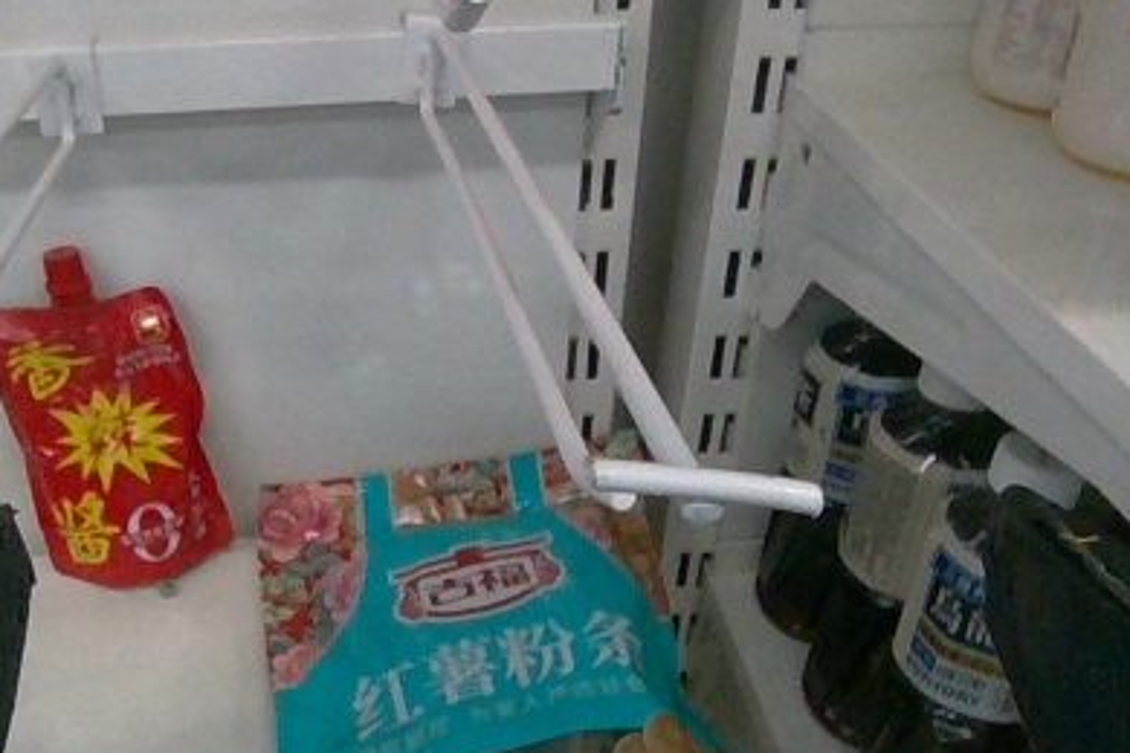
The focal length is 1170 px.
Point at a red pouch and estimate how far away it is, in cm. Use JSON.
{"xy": [94, 375], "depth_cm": 54.6}
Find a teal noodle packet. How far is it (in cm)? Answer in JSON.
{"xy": [467, 635], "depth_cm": 49.6}
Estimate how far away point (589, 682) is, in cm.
46.1
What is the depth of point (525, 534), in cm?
55.1
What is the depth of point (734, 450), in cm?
63.7
